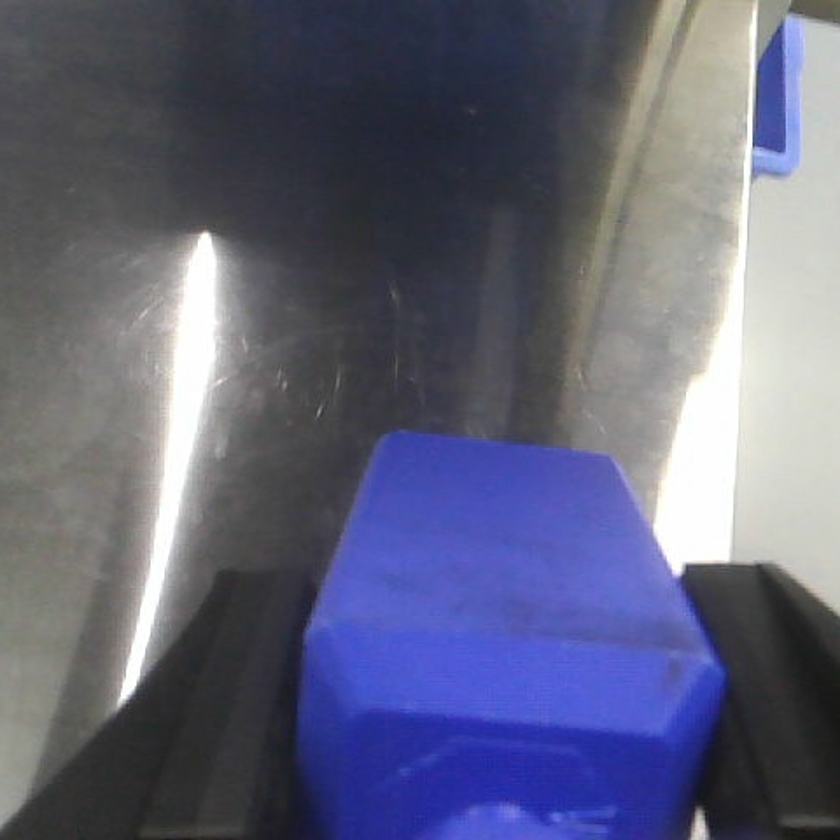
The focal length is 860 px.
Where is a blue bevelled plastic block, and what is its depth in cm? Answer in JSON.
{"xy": [515, 674], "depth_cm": 7.9}
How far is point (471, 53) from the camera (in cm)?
39.4
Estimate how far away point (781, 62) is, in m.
0.923
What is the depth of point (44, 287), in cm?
34.2
